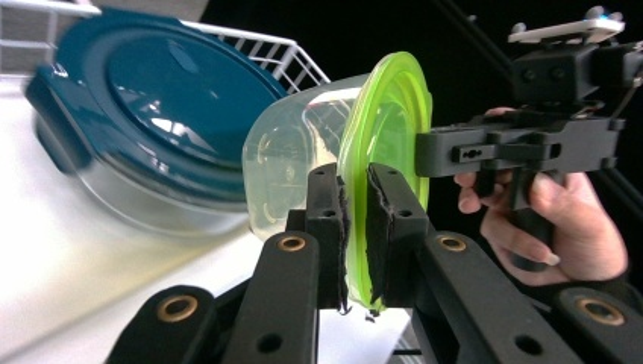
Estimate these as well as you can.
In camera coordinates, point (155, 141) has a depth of 6.4 inches.
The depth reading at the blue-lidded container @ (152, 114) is 6.7 inches.
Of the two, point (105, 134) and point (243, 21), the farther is point (243, 21).
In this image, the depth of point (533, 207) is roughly 8.2 inches.
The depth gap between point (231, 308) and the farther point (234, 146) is 5.2 inches.
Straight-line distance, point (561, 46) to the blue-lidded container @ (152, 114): 10.1 inches.
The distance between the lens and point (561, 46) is 8.5 inches.
